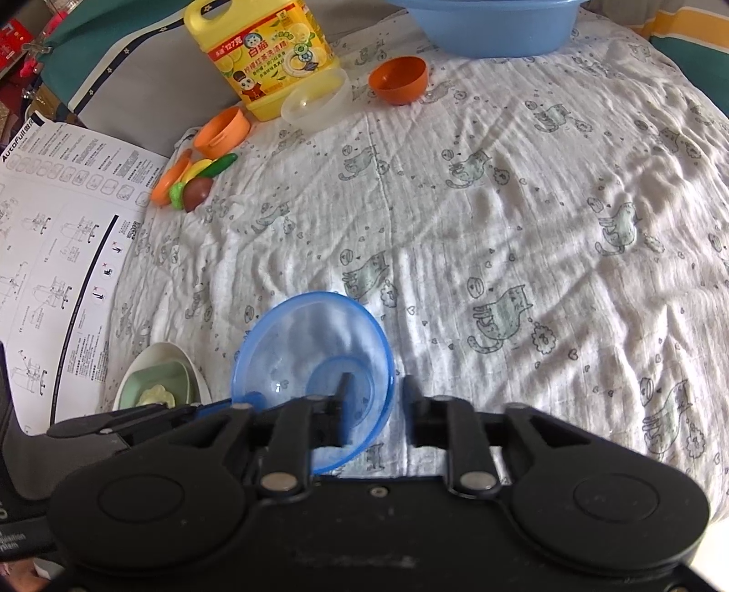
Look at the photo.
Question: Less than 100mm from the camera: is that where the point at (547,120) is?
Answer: no

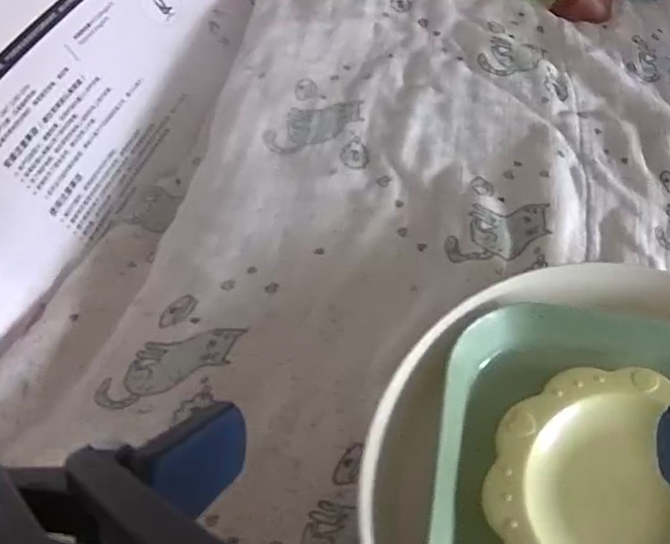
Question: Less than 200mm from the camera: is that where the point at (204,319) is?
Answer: no

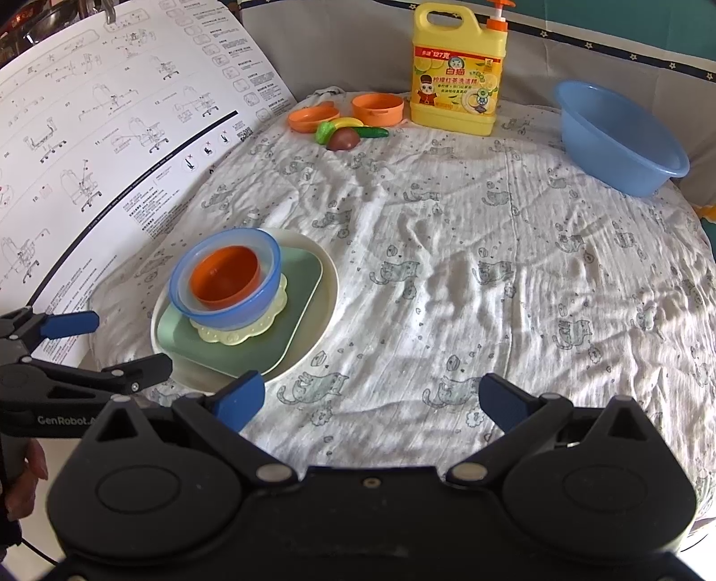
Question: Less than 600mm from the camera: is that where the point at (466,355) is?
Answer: yes

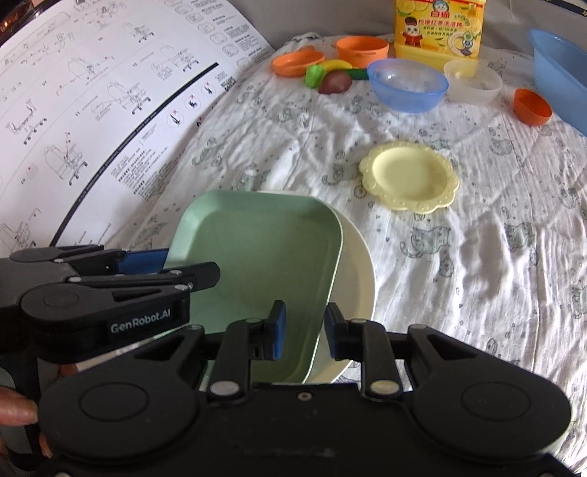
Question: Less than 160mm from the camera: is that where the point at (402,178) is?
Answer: no

